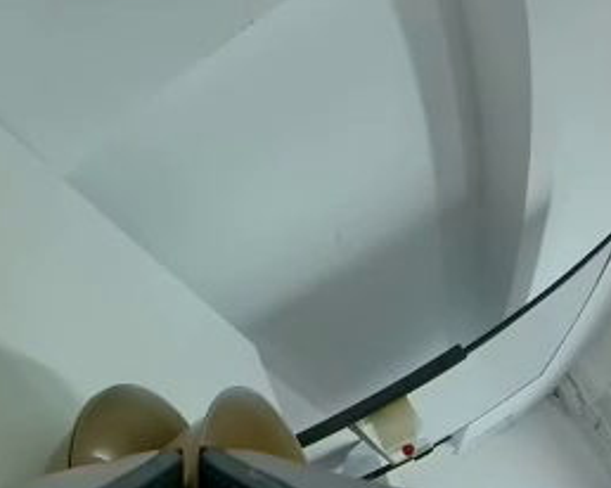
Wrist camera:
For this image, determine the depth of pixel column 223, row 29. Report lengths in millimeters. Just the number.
330
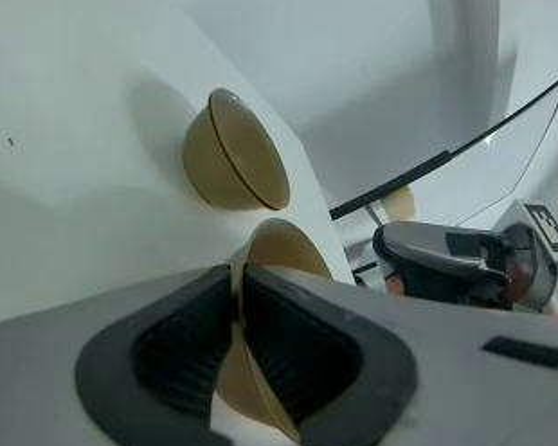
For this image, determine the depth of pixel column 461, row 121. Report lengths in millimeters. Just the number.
1210
